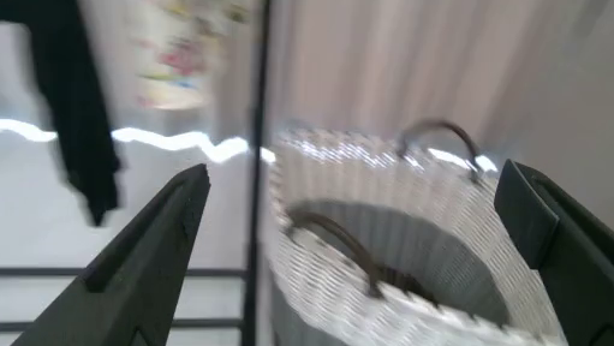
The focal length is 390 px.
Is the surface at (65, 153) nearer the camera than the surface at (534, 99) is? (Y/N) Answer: Y
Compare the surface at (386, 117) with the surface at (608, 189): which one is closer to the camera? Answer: The surface at (608, 189)
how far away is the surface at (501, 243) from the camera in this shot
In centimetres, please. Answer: 62.2cm
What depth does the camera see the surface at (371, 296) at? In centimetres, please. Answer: 44.3cm
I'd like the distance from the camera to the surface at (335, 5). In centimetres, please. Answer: 114.8cm
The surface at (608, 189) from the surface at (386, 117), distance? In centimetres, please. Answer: 70.0cm
